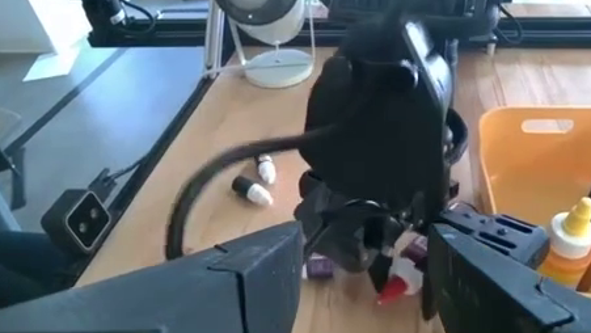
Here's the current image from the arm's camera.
farther one between the point at (169, 88) and the point at (117, 147): The point at (169, 88).
depth margin the point at (39, 89) over the point at (285, 54): 75in.
sensor-to-point at (206, 126) distance: 22in.
the point at (558, 176) distance to camera: 16in.
sensor-to-point at (379, 3) distance: 9in.
